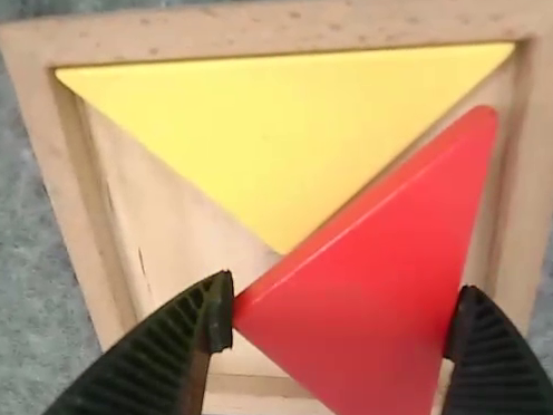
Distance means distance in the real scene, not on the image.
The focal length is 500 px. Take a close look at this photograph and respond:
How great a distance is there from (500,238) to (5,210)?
0.148 m

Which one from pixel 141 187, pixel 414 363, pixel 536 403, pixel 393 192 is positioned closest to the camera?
pixel 536 403

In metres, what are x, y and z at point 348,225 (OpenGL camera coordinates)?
(0.016, -0.004, -0.111)

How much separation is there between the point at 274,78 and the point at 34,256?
0.096 meters

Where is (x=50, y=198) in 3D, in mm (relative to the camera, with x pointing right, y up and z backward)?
(-68, 3, -151)

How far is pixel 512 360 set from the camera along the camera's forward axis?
97mm

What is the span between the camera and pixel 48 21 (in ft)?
0.417

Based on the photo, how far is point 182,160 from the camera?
14.4cm

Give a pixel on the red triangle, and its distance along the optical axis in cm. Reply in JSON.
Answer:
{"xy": [361, 355], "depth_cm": 12.6}

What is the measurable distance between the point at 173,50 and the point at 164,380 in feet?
0.267

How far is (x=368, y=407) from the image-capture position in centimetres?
13.4

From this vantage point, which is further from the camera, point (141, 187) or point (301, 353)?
point (141, 187)

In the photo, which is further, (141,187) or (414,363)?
(141,187)

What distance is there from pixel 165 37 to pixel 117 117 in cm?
2.7

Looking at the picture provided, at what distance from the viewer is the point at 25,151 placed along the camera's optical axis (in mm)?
146

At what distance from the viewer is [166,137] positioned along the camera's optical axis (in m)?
0.141

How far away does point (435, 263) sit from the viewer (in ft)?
0.384

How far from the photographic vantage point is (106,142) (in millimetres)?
150
